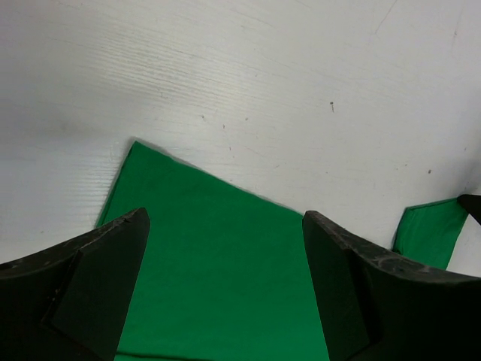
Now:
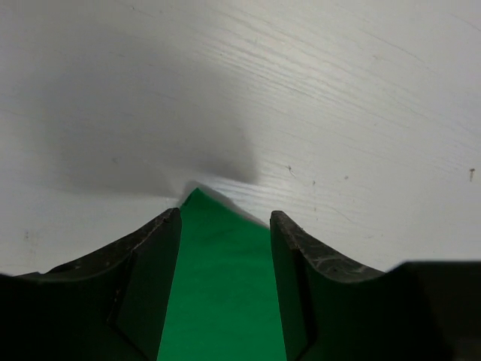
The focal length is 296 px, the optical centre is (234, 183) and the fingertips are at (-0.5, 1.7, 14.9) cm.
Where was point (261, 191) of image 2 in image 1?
[186, 138]
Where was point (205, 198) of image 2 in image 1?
[144, 149]
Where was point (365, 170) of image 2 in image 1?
[258, 111]
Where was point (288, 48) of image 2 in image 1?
[179, 24]
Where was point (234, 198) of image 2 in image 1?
[167, 146]
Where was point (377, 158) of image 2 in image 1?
[264, 101]
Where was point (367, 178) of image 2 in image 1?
[262, 118]
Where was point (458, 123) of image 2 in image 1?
[311, 69]
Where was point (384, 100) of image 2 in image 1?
[257, 57]
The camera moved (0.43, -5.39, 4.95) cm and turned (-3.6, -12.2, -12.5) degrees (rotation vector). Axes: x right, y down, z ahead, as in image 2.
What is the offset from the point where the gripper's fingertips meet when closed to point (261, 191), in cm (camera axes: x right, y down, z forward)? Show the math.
Same point in image 1: (186, 138)
Lens distortion: small
Without the rotation = (186, 138) rotated by (3.6, 12.2, 12.5) degrees = (262, 117)
Shift in y = 117 - 191 = -74 px
Pixels from centre = 117 - 183 = -66 px
Depth = (focal length * move down - pixels from centre * move ahead) / shift = (296 * (-5.39) - (-66) * 4.95) / (-74) = (-1595.44 - (-326.7)) / (-74) = -1268.74 / (-74) = 17.1 cm
Right of the camera = (x - centre x) * depth / focal length = (261 - 234) * 17.1 / 296 = 1.6 cm
Down from the camera = (y - centre y) * depth / focal length = (191 - 183) * 17.1 / 296 = 0.5 cm
From the fingertips = (right, down, depth) - fingertips = (1.6, 0.5, 17.1) - (-0.5, 1.7, 14.9) = (2.1, -1.2, 2.2) cm
Between the fingers? no
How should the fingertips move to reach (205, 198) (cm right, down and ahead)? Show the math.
Same point in image 1: (144, 149)
Lens distortion: small
Without the rotation = (144, 149) rotated by (3.6, 12.2, 12.5) degrees = (220, 120)
Shift in y = 120 - 198 = -78 px
Pixels from centre = 120 - 183 = -63 px
Depth = (focal length * move down - pixels from centre * move ahead) / shift = (296 * (-5.39) - (-63) * 4.95) / (-78) = (-1595.44 - (-311.85)) / (-78) = -1283.59 / (-78) = 16.5 cm
Right of the camera = (x - centre x) * depth / focal length = (205 - 234) * 16.5 / 296 = -1.6 cm
Down from the camera = (y - centre y) * depth / focal length = (198 - 183) * 16.5 / 296 = 0.8 cm
From the fingertips = (right, down, depth) - fingertips = (-1.6, 0.8, 16.5) - (-0.5, 1.7, 14.9) = (-1.1, -0.9, 1.6) cm
Between the fingers? no
